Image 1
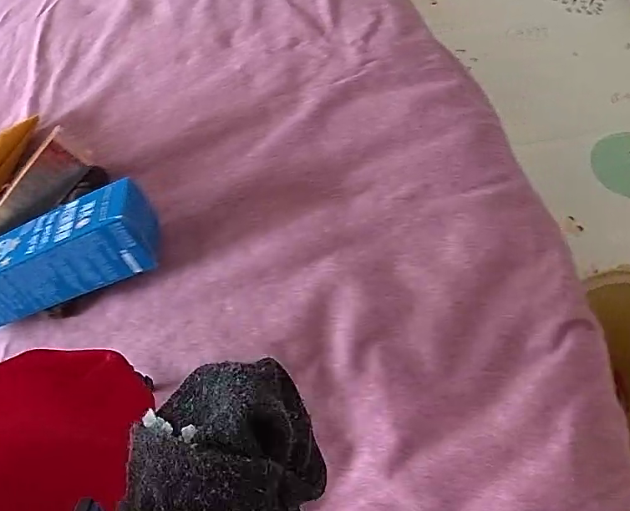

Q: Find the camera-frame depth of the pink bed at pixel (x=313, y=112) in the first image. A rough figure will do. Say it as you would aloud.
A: Thirty-six centimetres.
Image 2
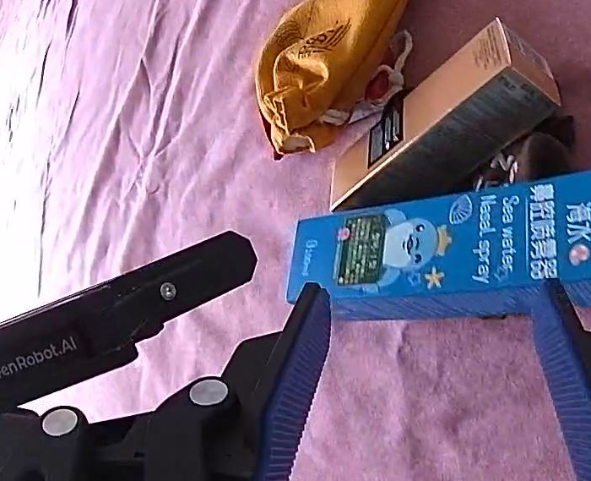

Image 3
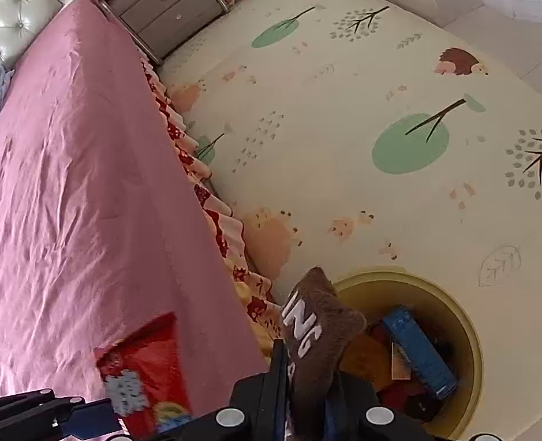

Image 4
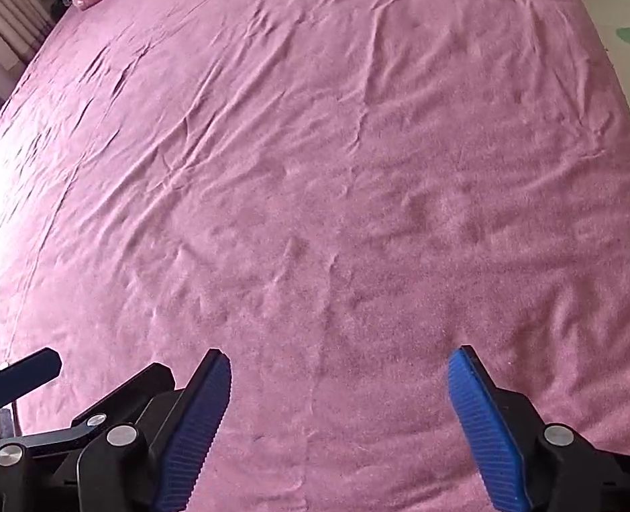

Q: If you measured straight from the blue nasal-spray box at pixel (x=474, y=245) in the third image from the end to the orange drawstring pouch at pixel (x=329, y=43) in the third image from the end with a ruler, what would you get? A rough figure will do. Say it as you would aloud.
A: Fourteen centimetres.
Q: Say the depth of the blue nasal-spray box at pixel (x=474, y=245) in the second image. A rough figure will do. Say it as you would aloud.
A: Twenty centimetres.
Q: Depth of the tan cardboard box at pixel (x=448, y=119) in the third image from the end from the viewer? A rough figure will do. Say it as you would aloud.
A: Twenty-one centimetres.
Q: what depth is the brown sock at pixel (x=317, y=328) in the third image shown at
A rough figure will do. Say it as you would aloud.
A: Nine centimetres.
